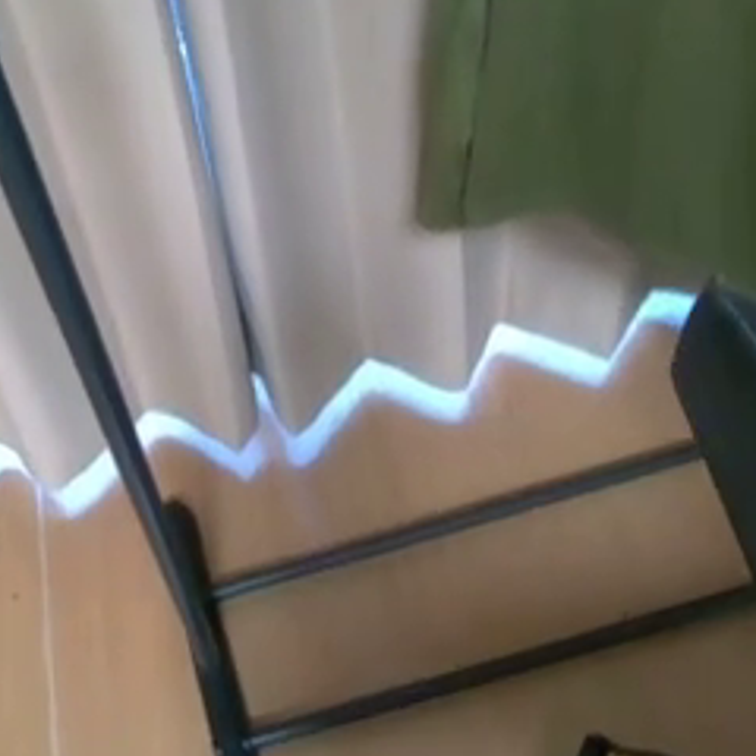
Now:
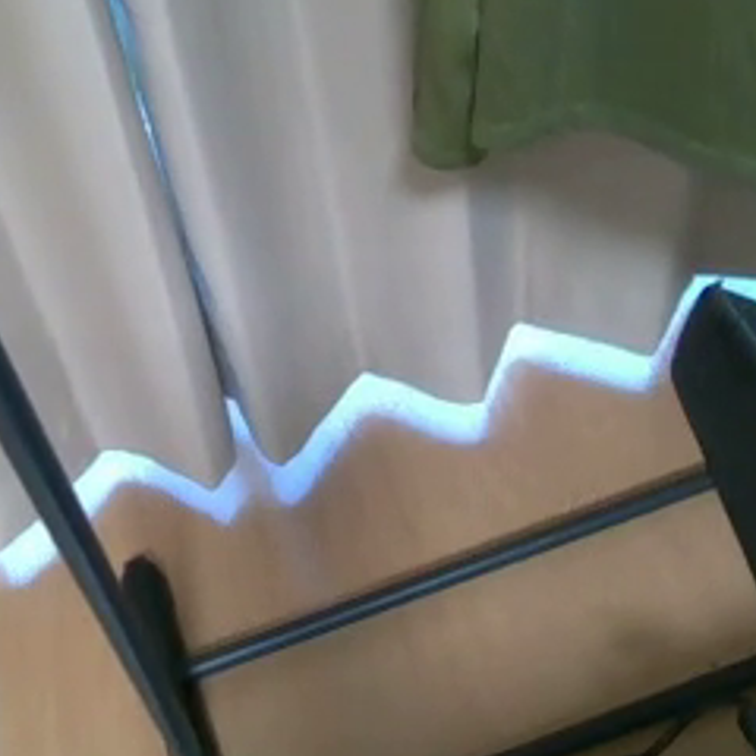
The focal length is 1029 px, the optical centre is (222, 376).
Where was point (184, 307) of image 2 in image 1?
[231, 312]
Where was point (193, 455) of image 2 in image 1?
[224, 419]
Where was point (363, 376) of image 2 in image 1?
[368, 363]
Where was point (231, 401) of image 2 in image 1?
[258, 379]
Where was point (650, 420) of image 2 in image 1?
[605, 412]
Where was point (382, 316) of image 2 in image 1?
[387, 320]
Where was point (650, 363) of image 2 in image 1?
[607, 365]
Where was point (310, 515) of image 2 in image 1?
[317, 473]
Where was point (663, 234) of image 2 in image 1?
[621, 265]
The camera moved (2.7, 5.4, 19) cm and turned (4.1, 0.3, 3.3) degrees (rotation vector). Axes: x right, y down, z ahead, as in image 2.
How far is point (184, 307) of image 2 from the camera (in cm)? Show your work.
Same point in image 1: (231, 312)
Lens distortion: small
Corrected for the turn = (231, 312) rotated by (-4.1, -0.3, -3.3) degrees = (224, 385)
Parallax in y = 385 - 307 = 78 px
Pixels from centre = 385 - 376 = 9 px
Depth = (focal length · move down - pixels from centre · move ahead) / parallax = (1029 · 5.4 - 9 · 19) / 78 = (5556.6 - 171) / 78 = 5385.6 / 78 = 69.0 cm
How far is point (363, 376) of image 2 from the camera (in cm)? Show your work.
Same point in image 1: (368, 363)
Lens distortion: small
Corrected for the turn = (368, 363) rotated by (-4.1, -0.3, -3.3) degrees = (364, 428)
Parallax in y = 428 - 376 = 52 px
Pixels from centre = 428 - 376 = 52 px
Depth = (focal length · move down - pixels from centre · move ahead) / parallax = (1029 · 5.4 - 52 · 19) / 52 = (5556.6 - 988) / 52 = 4568.6 / 52 = 87.9 cm
